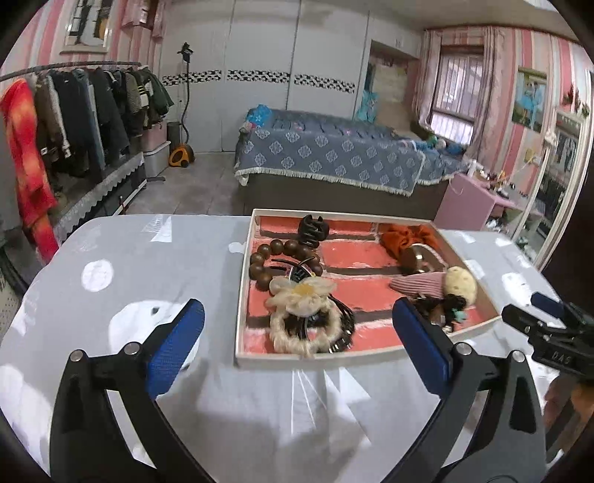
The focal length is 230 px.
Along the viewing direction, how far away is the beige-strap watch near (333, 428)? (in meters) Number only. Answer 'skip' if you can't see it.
skip

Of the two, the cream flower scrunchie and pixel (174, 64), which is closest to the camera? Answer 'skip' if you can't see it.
cream flower scrunchie

